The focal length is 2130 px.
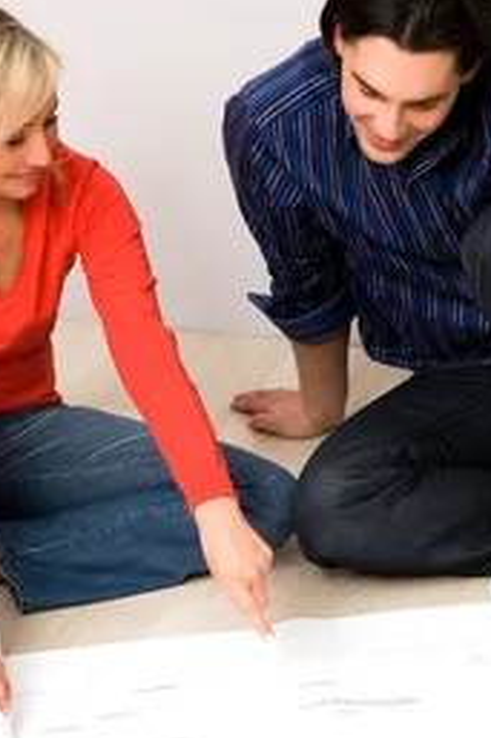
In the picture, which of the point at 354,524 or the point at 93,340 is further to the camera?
the point at 93,340

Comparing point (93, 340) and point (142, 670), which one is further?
point (93, 340)

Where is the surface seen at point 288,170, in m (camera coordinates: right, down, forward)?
(0.04, -0.20, 2.22)

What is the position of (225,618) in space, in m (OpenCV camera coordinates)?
(-0.02, 0.25, 2.13)

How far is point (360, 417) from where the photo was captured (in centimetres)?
223

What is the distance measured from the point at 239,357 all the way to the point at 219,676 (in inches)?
33.7

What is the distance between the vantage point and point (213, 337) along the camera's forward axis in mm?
2824

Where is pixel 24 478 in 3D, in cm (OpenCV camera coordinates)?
(-23, 11, 223)

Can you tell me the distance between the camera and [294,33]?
2629 mm

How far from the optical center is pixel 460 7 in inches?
75.9

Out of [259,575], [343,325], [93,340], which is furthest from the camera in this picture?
[93,340]

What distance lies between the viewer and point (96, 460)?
2.23 metres

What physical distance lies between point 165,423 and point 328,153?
34cm

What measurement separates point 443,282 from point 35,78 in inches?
20.0

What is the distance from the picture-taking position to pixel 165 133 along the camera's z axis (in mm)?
2734

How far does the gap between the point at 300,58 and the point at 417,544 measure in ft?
1.68

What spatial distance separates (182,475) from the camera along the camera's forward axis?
6.60ft

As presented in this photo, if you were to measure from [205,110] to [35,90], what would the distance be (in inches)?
29.0

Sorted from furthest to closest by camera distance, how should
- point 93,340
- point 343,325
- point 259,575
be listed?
point 93,340 > point 343,325 > point 259,575

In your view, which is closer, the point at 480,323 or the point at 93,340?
the point at 480,323

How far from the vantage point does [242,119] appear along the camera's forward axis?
222 cm

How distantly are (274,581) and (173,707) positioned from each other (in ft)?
1.06

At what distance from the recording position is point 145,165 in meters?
2.76
